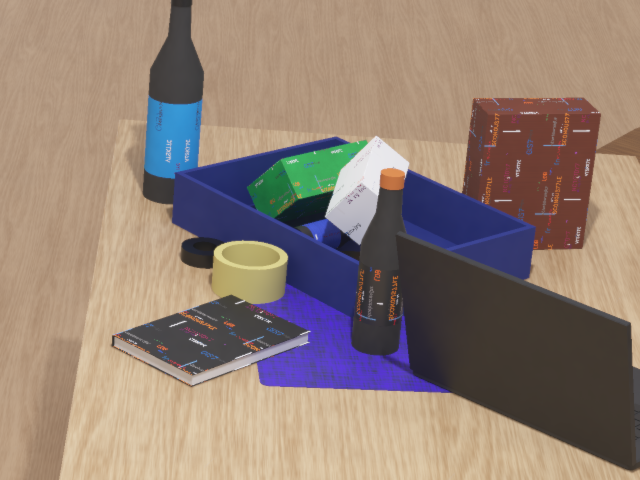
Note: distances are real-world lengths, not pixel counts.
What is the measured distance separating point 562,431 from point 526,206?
0.59m

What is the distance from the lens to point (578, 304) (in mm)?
2537

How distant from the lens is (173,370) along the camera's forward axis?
274.0 cm

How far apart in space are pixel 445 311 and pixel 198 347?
311 millimetres

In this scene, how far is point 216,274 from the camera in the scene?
2972mm

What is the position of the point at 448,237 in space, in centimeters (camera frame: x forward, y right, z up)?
(320.9, 17.9, 0.3)

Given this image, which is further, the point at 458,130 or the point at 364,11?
the point at 364,11

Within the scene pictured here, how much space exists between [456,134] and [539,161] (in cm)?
253.0

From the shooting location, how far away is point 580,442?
265.1cm

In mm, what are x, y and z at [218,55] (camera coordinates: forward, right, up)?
(6114, -269, 490)

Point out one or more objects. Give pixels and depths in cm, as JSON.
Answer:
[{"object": "bottle", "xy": [173, 108], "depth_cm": 320.4}, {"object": "laptop", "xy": [521, 350], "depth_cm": 263.9}]

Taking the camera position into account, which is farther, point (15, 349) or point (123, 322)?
point (15, 349)

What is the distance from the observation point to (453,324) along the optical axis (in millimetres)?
2699

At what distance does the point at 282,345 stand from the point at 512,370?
0.31m

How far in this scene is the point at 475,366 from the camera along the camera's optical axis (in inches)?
106.75

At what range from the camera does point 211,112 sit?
5.69 metres

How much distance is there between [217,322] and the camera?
2.86 meters

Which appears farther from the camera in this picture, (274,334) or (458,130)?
(458,130)
